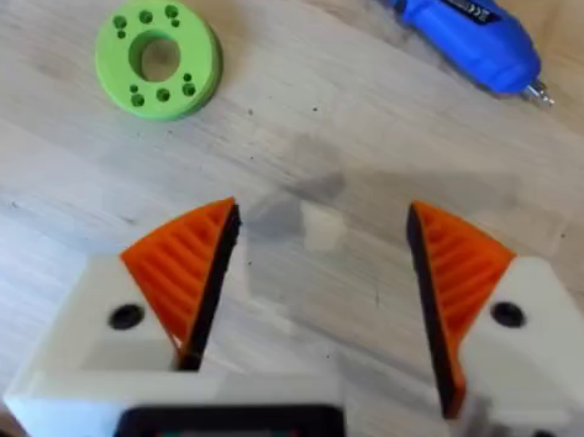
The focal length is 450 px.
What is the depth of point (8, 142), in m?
0.351
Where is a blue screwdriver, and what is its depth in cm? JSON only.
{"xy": [471, 29], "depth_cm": 30.5}
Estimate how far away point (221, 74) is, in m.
0.348
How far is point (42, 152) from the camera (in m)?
0.352
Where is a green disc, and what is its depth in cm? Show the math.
Location: (150, 19)
Edges: (95, 58), (220, 58)
Apparent size = 220 - 95 = 125 px
True size ≈ 9.0 cm
Distance = focal length · true size / apparent size = 450 · 9.0 / 125 = 32.4 cm
